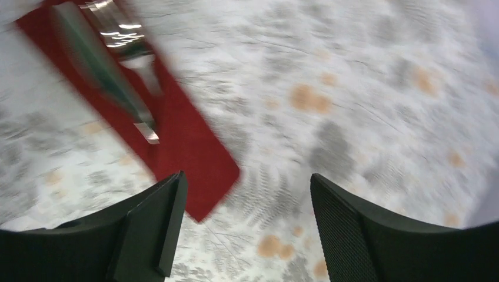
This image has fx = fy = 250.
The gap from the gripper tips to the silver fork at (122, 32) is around 20.0 centimetres.
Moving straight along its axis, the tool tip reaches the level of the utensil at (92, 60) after 12.4 centimetres.
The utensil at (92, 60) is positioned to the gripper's left.
